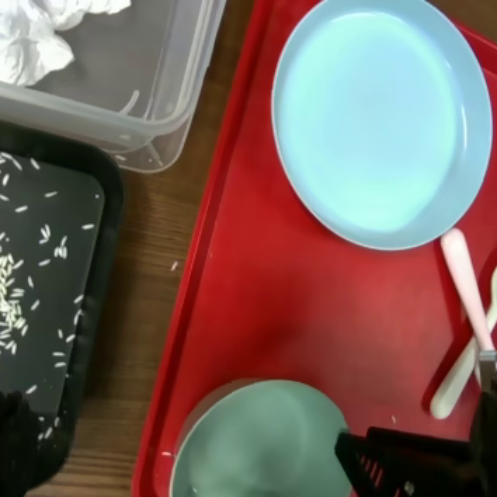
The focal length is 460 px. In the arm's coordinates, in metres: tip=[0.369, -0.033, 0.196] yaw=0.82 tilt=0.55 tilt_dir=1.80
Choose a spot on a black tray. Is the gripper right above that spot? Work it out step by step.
Black tray: pixel (79, 184)
Going straight down, the gripper lands at: (148, 302)
Gap right in the image ~ -0.041 m
Gap up in the image ~ 0.072 m
Image right, in the arm's axes = (cos(yaw), sin(yaw)) = (cos(0.82), sin(0.82)) = (0.682, 0.731)
Image up, in the arm's axes = (-sin(yaw), cos(yaw)) = (-0.731, 0.682)
Move = gap right * image right + gap up * image up = -0.041 * (0.682, 0.731) + 0.072 * (-0.731, 0.682) = (-0.081, 0.019) m
New position = tip + move = (0.369, -0.033) + (-0.081, 0.019) = (0.288, -0.014) m
Length of the move = sqrt((-0.081)**2 + 0.019**2) = 0.083 m
Lined up (within 0.02 m)? 0.083 >= 0.02, so no
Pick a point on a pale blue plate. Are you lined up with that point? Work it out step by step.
Pale blue plate: pixel (381, 118)
Going straight down, the gripper lands at: (148, 302)
Gap right in the image ~ 0.168 m
Gap up in the image ~ 0.134 m
Image right, in the arm's axes = (cos(yaw), sin(yaw)) = (cos(0.82), sin(0.82)) = (0.682, 0.731)
Image up, in the arm's axes = (-sin(yaw), cos(yaw)) = (-0.731, 0.682)
Move = gap right * image right + gap up * image up = 0.168 * (0.682, 0.731) + 0.134 * (-0.731, 0.682) = (0.017, 0.214) m
New position = tip + move = (0.369, -0.033) + (0.017, 0.214) = (0.386, 0.181) m
Length of the move = sqrt(0.017**2 + 0.214**2) = 0.215 m
Lined up (within 0.02 m)? 0.215 >= 0.02, so no
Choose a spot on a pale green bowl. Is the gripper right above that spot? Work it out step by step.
Pale green bowl: pixel (254, 442)
Going straight down, the gripper lands at: (148, 302)
Gap right in the image ~ 0.074 m
Gap up in the image ~ -0.099 m
Image right, in the arm's axes = (cos(yaw), sin(yaw)) = (cos(0.82), sin(0.82)) = (0.682, 0.731)
Image up, in the arm's axes = (-sin(yaw), cos(yaw)) = (-0.731, 0.682)
Move = gap right * image right + gap up * image up = 0.074 * (0.682, 0.731) + (-0.099) * (-0.731, 0.682) = (0.123, -0.013) m
New position = tip + move = (0.369, -0.033) + (0.123, -0.013) = (0.492, -0.046) m
Length of the move = sqrt(0.123**2 + (-0.013)**2) = 0.124 m
Lined up (within 0.02 m)? 0.124 >= 0.02, so no
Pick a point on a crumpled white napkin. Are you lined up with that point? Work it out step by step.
Crumpled white napkin: pixel (3, 35)
Going straight down, the gripper lands at: (148, 302)
Gap right in the image ~ -0.080 m
Gap up in the image ~ 0.148 m
Image right, in the arm's axes = (cos(yaw), sin(yaw)) = (cos(0.82), sin(0.82)) = (0.682, 0.731)
Image up, in the arm's axes = (-sin(yaw), cos(yaw)) = (-0.731, 0.682)
Move = gap right * image right + gap up * image up = -0.080 * (0.682, 0.731) + 0.148 * (-0.731, 0.682) = (-0.163, 0.042) m
New position = tip + move = (0.369, -0.033) + (-0.163, 0.042) = (0.206, 0.009) m
Length of the move = sqrt((-0.163)**2 + 0.042**2) = 0.168 m
Lined up (within 0.02 m)? 0.168 >= 0.02, so no
